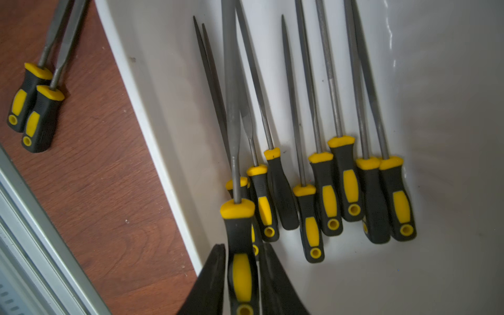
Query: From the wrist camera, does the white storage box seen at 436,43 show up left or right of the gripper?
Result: From what I can see, right.
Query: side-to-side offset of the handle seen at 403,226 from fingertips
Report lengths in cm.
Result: About 11.3 cm right, I think.
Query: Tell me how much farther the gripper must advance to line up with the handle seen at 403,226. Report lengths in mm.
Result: Estimated 30 mm.
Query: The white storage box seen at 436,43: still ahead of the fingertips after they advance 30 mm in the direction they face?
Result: Yes.
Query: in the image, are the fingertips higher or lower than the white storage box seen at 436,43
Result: In the image, the fingertips appear lower than the white storage box seen at 436,43.
